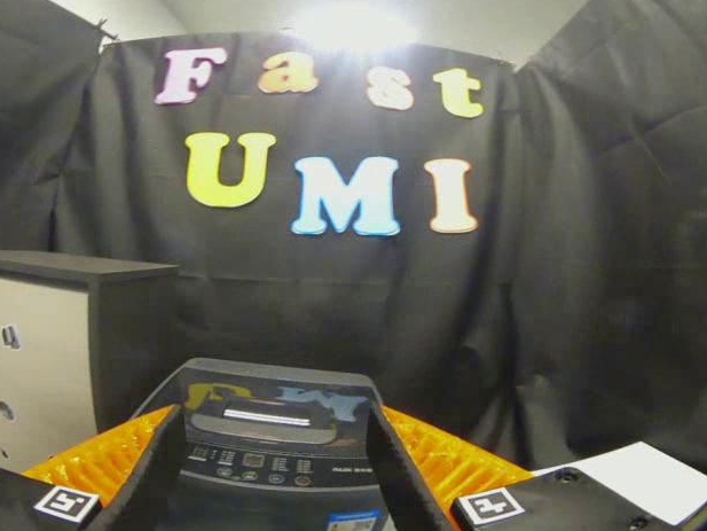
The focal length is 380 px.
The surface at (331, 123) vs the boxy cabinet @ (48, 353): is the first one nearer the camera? no
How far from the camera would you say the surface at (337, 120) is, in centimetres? 124.5 centimetres
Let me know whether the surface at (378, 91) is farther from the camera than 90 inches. no
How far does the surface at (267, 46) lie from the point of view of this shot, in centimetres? 126.2 centimetres
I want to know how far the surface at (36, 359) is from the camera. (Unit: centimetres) 36.8 centimetres
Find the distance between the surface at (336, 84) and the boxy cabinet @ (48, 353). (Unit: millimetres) 1331 millimetres
